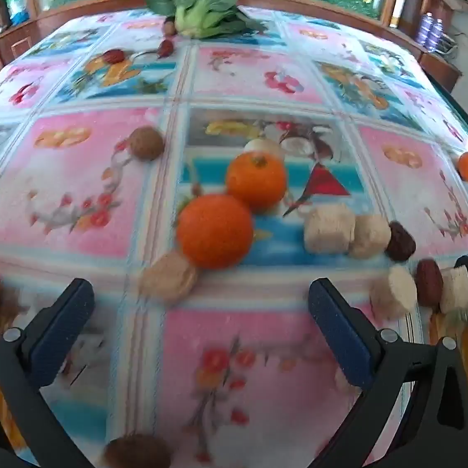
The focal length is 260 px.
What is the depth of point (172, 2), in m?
0.25
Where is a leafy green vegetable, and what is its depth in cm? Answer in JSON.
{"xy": [201, 2], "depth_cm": 24.8}
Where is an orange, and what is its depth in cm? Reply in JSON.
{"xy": [215, 224], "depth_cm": 10.2}
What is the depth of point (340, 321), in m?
0.07
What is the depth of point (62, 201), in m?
0.14
